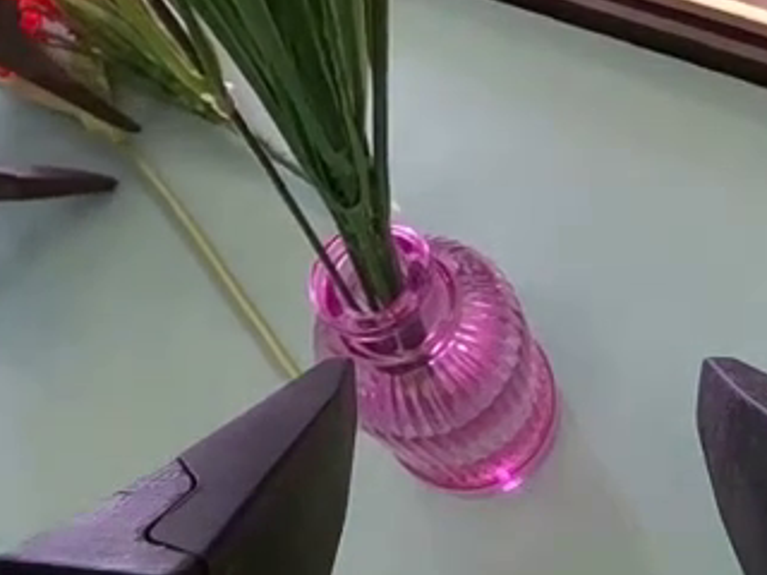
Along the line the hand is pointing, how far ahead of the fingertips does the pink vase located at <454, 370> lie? 0.086 metres
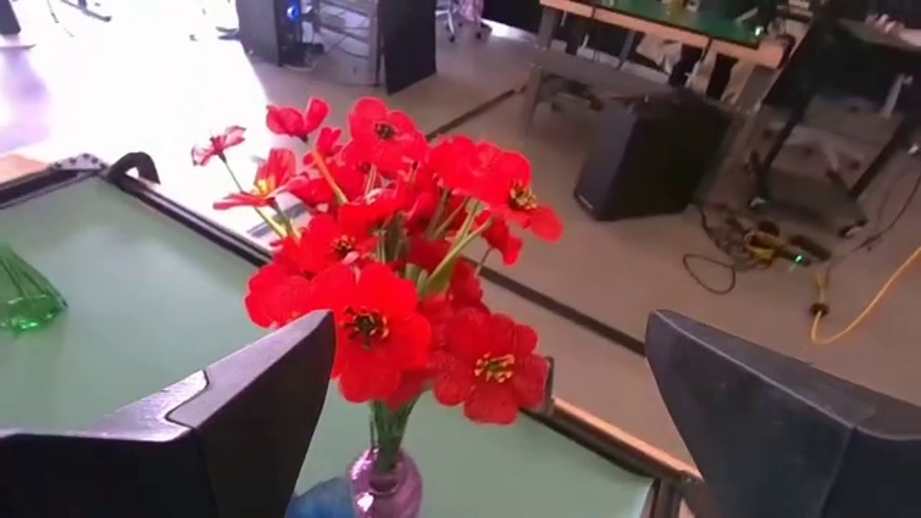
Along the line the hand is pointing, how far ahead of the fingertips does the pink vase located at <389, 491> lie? 0.149 metres
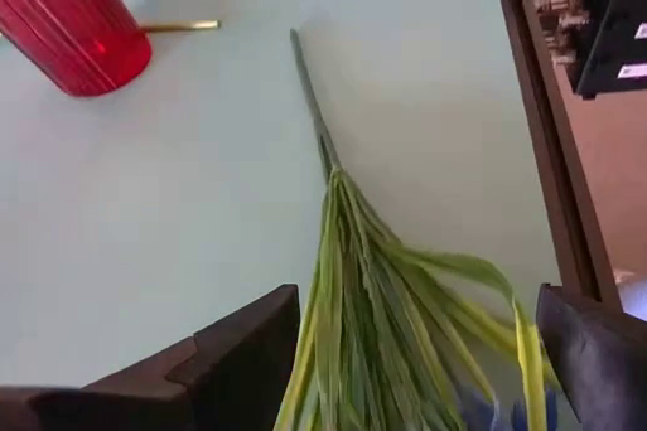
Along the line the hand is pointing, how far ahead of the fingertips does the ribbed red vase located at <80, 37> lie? 0.131 metres
